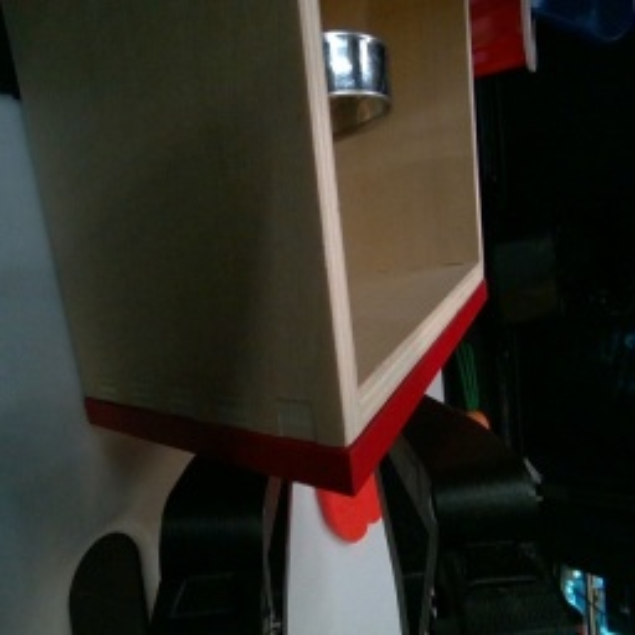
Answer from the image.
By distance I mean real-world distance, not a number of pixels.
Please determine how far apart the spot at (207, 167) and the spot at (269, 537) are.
2.1 inches

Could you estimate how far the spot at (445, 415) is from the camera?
3.8 inches

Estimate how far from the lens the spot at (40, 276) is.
3.9 inches

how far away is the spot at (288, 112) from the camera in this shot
2.3 inches

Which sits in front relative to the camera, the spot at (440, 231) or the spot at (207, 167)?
the spot at (207, 167)

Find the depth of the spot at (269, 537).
3.0 inches

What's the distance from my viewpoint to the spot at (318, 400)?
2.6 inches

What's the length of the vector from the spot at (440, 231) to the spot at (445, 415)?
2.2 inches

